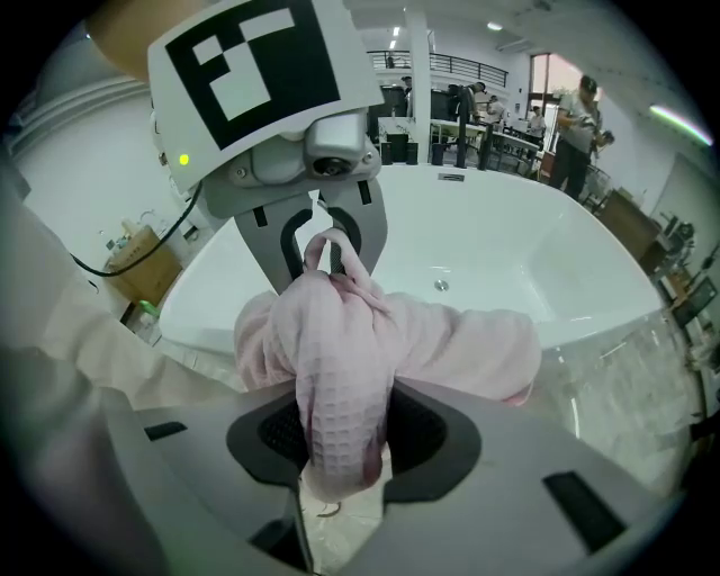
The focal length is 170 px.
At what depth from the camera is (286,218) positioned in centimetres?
10.8

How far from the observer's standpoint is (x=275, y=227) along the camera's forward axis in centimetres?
10.9

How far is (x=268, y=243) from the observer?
0.373 feet

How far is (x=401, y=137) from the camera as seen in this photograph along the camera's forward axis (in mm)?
1623

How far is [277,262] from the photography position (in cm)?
12.4
